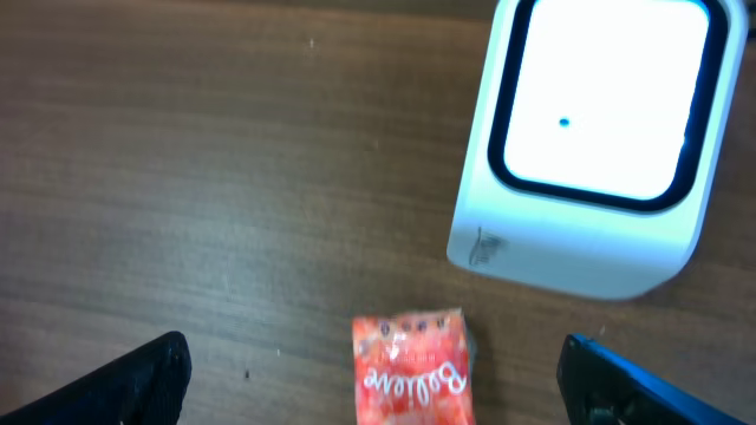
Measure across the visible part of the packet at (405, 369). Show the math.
Physical size ≈ 5.0 cm
Opposite edges: (355, 372), (470, 366)
Size in the image = √((470 - 355)² + (372 - 366)²) = 115 px
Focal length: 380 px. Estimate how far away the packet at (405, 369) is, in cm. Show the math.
Depth = focal length × physical size / size in the image = 380 × 5.0 / 115 = 16.5 cm
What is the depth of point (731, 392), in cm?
17.4
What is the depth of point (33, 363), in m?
0.220
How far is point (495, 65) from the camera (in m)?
0.157
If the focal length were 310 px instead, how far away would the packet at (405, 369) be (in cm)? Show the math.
Depth = focal length × physical size / size in the image = 310 × 5.0 / 115 = 13.5 cm
